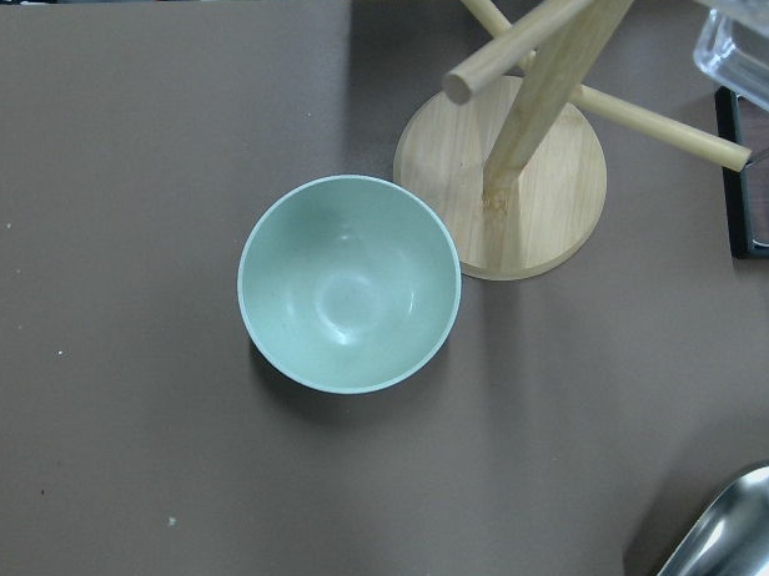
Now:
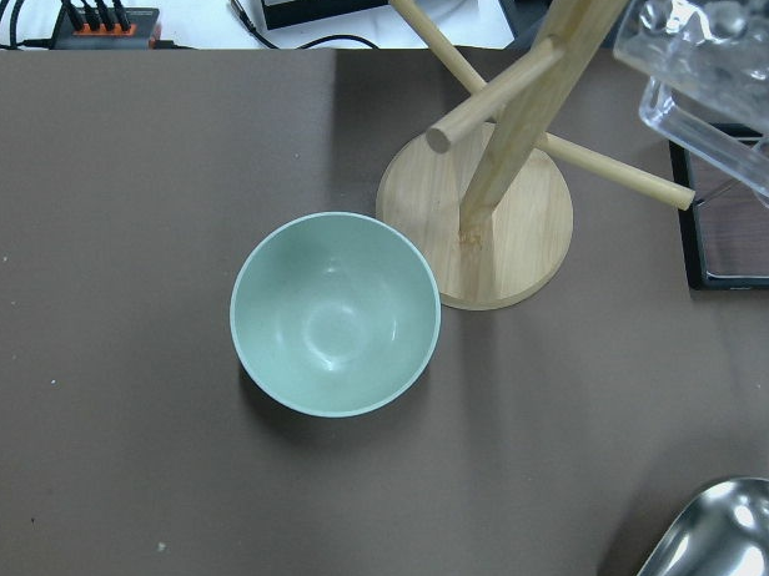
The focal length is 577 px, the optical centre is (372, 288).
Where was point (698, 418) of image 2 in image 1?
[737, 397]
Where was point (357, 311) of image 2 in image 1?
[373, 281]
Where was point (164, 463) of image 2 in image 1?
[173, 436]
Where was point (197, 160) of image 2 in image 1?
[205, 120]
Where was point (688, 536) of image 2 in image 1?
[723, 521]
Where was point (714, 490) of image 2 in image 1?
[753, 475]
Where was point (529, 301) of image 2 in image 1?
[557, 270]
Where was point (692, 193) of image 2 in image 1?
[747, 152]
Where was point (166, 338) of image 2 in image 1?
[174, 308]
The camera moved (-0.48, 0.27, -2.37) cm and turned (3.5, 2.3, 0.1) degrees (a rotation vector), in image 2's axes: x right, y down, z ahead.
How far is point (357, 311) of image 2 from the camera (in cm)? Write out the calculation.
Same point in image 1: (373, 281)
Lens distortion: small
With the camera's turn undone = (373, 281) rotated by (-3.5, -2.3, -0.1) degrees = (350, 316)
Shift in x = 350 - 357 = -7 px, too small to triangulate
Depth ≈ 41.7 cm
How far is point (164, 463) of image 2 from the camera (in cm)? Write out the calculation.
Same point in image 1: (173, 436)
Lens distortion: small
With the camera's turn undone = (173, 436) rotated by (-3.5, -2.3, -0.1) degrees = (143, 477)
Shift in x = 143 - 164 = -21 px
Pixels from centre = 143 - 372 = -229 px
Depth = (focal length * move right - pixels from centre * move ahead) / shift = (577 * (-0.48) - (-229) * (-2.37)) / (-21) = (-276.96 - 542.73) / (-21) = -819.69 / (-21) = 39.0 cm
